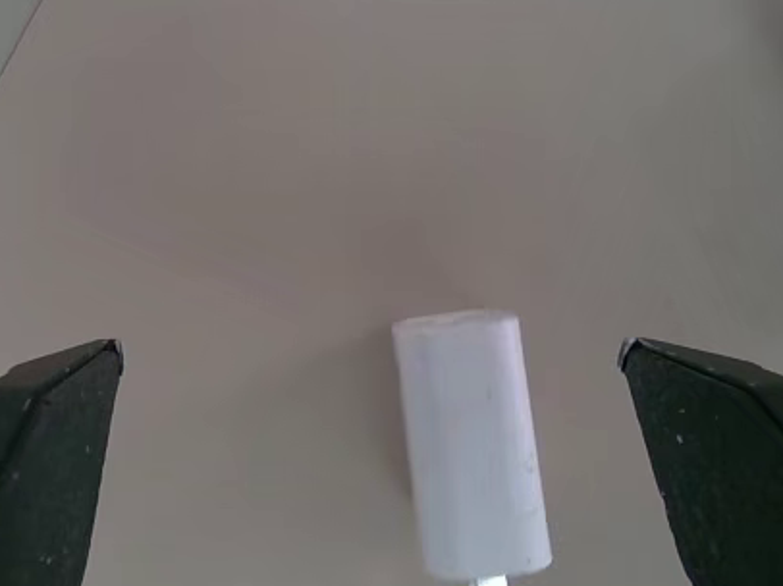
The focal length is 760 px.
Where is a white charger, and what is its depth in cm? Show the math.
Position in the image: (473, 450)
Edge pixels: (413, 479), (537, 462)
Size in pixels = √((537 − 413)² + (479 − 462)²) = 125 px
Physical size ≈ 2.5 cm
Distance from the camera = focal length × physical size ÷ size in pixels = 760 × 2.5 ÷ 125 = 15.2 cm
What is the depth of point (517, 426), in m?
0.149
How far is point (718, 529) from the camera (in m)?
0.080
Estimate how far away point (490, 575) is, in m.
0.149
